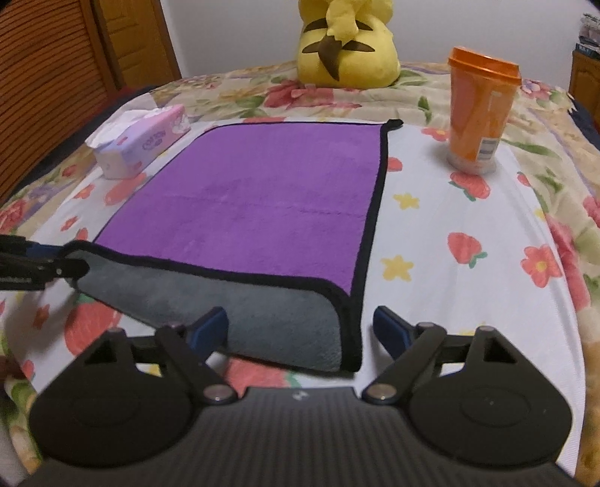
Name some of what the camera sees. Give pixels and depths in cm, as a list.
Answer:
- orange lidded cup (480, 112): 20.5 cm

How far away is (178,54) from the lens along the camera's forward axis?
1.445 m

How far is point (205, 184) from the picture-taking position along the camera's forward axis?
0.955 feet

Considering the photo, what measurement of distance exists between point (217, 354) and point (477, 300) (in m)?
0.178

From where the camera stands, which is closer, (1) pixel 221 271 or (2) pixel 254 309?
(2) pixel 254 309

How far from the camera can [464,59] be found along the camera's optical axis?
0.182 meters

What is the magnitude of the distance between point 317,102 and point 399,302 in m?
0.456

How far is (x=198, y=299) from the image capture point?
173 millimetres

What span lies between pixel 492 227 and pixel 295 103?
0.442 m

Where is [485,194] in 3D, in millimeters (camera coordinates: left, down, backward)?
(-187, -53, -234)

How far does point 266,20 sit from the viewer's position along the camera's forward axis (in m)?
1.194

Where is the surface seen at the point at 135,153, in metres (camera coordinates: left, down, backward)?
(0.244, -0.136, -0.339)

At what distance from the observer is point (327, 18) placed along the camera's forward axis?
408 millimetres

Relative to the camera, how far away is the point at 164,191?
29.5cm

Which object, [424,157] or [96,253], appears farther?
[424,157]

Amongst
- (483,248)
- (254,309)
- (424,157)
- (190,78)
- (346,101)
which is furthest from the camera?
(190,78)

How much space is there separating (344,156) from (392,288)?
174 millimetres

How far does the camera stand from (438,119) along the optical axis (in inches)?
15.21
